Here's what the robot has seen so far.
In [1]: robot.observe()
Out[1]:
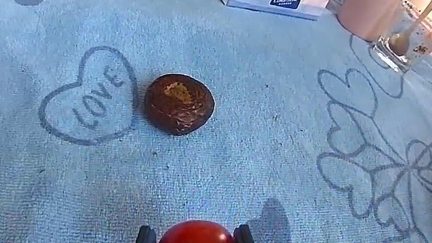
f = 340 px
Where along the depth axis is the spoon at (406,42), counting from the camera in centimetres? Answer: 33.7 cm.
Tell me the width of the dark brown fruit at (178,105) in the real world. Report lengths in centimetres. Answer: 3.8 cm.
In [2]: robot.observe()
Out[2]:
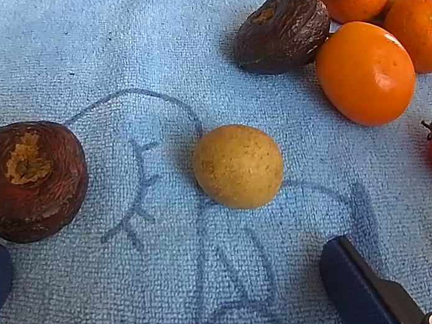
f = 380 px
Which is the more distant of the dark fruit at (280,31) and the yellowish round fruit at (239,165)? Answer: The dark fruit.
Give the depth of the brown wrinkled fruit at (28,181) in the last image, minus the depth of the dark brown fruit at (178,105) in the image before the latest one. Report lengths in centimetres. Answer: -7.7 cm.
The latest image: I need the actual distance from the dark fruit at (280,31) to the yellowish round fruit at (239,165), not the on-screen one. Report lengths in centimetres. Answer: 5.9 cm.
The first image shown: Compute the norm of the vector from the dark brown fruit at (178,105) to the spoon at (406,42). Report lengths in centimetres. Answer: 32.7 cm.
